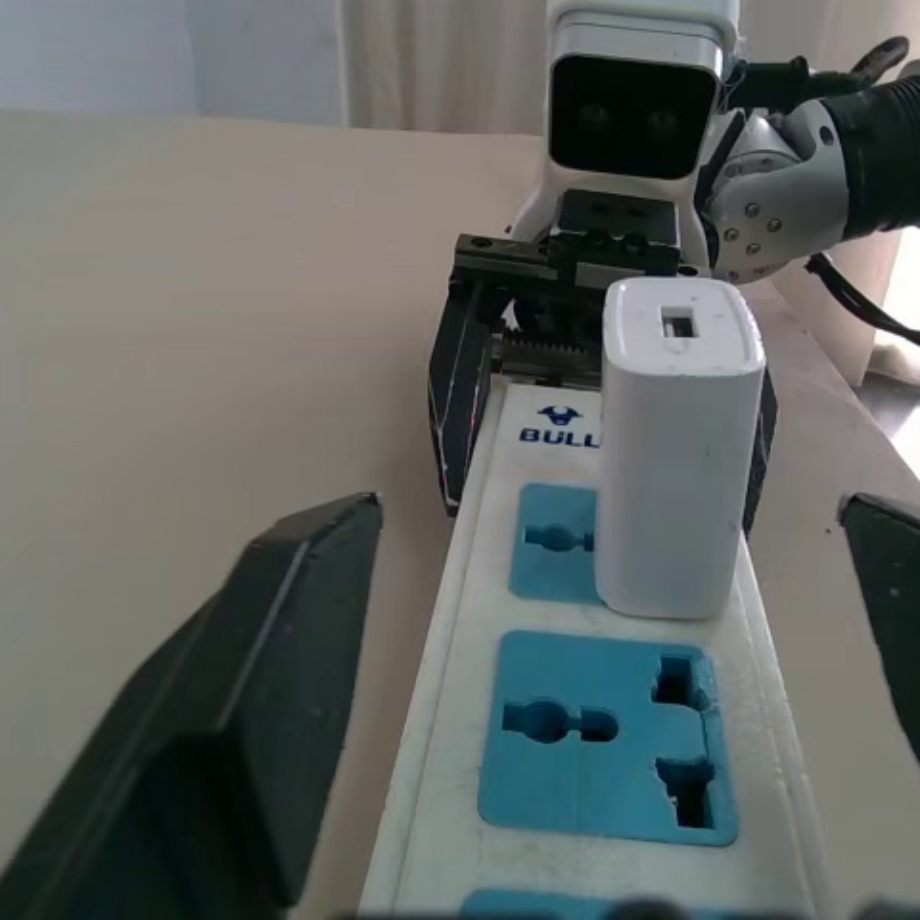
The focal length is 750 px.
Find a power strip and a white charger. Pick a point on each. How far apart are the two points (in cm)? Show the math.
Power strip: pixel (437, 853), depth: about 9.2 cm
White charger: pixel (681, 336), depth: about 12.4 cm
Difference in the image plane: about 7.8 cm
Depth difference = 12.4 - 9.2 = 3.2 cm
Distance = sqrt(difference in the image plane^2 + depth difference^2) = sqrt(7.8^2 + 3.2^2) = 8.4 cm
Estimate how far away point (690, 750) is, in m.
0.105
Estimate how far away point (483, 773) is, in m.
0.100
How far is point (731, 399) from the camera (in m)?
0.114
